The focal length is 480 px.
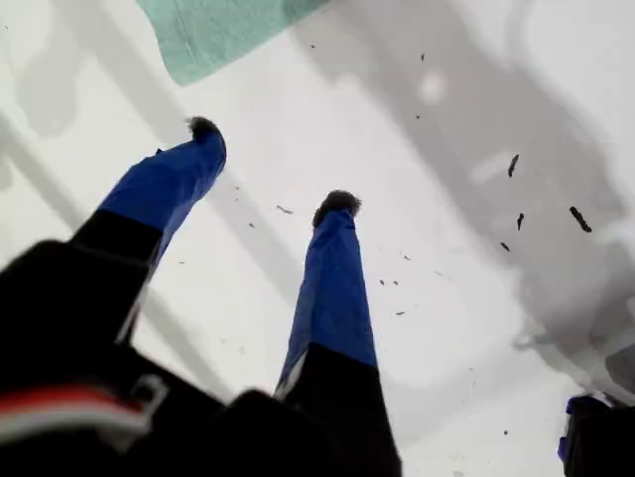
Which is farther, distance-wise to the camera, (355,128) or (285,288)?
(285,288)

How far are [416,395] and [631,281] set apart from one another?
16.9cm

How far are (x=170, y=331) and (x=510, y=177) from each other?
326 mm

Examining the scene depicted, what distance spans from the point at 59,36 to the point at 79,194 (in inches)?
4.82

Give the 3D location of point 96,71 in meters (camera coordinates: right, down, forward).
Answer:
(-0.132, -0.102, 0.298)

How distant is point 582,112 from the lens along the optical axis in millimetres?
202

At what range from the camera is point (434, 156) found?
0.240 m

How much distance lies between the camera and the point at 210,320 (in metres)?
0.404

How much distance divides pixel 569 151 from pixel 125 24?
0.773 feet

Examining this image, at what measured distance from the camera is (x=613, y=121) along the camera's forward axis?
0.199 metres

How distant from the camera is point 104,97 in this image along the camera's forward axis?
0.308m

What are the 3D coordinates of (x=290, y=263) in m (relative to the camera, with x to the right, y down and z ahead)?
(-0.017, 0.017, 0.328)

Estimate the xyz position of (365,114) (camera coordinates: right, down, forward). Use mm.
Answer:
(25, -62, 242)

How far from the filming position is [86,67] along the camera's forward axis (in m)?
0.299

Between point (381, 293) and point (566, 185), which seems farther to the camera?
point (381, 293)

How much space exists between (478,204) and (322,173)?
0.279 feet

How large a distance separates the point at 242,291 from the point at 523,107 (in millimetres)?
232

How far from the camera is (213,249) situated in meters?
0.351

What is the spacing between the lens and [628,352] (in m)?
0.259

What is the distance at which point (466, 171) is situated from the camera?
237 millimetres

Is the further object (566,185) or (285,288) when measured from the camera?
(285,288)
